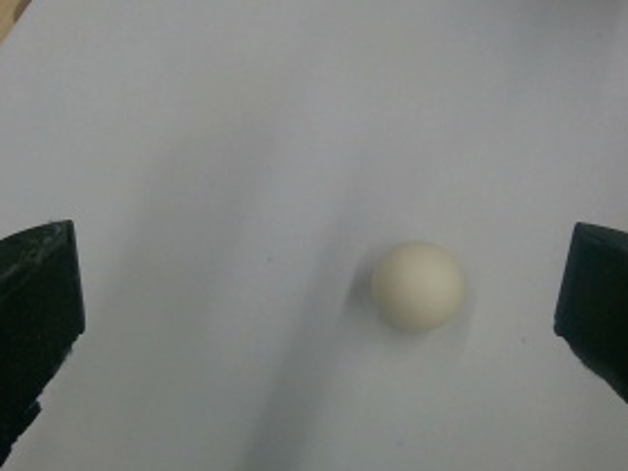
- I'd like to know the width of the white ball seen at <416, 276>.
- 38 millimeters
